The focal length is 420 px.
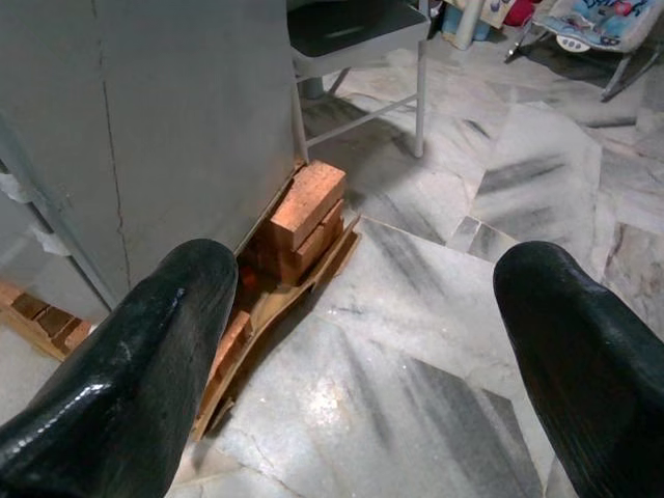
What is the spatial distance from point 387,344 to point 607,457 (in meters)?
0.813

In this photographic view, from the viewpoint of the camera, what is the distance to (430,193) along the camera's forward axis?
1133mm

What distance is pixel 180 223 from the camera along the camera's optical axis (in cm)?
52.8

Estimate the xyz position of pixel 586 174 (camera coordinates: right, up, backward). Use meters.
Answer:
(0.742, 0.203, -1.216)

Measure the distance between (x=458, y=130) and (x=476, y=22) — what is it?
598 mm

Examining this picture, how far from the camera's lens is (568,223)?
108.8 cm

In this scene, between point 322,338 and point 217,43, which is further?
point 322,338

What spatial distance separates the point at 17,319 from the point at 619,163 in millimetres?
1554

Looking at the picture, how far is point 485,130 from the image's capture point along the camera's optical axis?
1.326 meters

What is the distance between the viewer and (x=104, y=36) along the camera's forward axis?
0.350 m

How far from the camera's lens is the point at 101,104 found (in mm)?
368

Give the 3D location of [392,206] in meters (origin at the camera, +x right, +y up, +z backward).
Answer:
(0.158, 0.098, -1.097)

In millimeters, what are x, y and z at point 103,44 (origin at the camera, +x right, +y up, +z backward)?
(-193, 169, -351)

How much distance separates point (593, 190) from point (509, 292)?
1.294 m

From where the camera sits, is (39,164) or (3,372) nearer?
(39,164)

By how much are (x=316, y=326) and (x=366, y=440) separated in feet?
0.788

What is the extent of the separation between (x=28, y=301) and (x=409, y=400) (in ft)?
2.229

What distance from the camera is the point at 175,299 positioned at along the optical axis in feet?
0.240

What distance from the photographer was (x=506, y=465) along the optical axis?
732mm

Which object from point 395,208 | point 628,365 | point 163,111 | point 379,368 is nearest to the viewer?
point 628,365

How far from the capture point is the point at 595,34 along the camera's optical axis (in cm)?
144.0

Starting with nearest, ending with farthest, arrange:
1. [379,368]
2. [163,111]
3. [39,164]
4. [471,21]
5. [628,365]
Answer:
[628,365] → [39,164] → [163,111] → [379,368] → [471,21]

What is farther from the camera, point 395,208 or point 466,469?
point 395,208
